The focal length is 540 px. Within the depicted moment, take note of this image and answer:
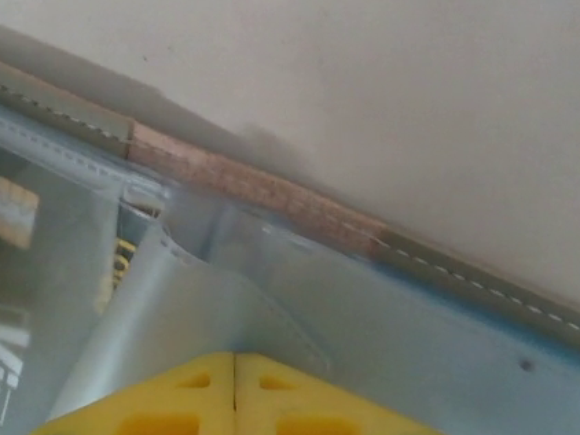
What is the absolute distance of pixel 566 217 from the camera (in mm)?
86

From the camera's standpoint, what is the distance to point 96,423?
0.07 m

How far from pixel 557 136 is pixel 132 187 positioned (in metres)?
0.07

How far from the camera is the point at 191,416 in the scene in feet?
0.23

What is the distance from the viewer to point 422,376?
0.09 m

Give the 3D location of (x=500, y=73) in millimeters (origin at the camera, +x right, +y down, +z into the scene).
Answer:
(30, -21, 81)

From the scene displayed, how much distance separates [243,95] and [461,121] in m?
0.03

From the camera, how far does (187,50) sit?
0.09 meters

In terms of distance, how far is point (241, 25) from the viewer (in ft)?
0.28

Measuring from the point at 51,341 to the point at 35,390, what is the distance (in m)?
0.01

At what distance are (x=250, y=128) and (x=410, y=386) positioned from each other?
0.05 meters

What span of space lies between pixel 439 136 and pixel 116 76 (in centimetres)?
5.4

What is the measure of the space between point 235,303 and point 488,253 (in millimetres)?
41

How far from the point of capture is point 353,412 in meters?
0.07

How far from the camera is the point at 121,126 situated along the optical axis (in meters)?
0.09

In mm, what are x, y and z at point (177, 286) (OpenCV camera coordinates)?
(-18, 11, 88)

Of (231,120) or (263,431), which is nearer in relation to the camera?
(263,431)

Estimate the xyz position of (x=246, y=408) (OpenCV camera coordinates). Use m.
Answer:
(-0.006, 0.025, 0.072)

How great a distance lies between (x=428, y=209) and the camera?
8.9 cm

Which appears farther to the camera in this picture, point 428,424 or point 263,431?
point 428,424

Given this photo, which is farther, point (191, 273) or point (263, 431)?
point (191, 273)
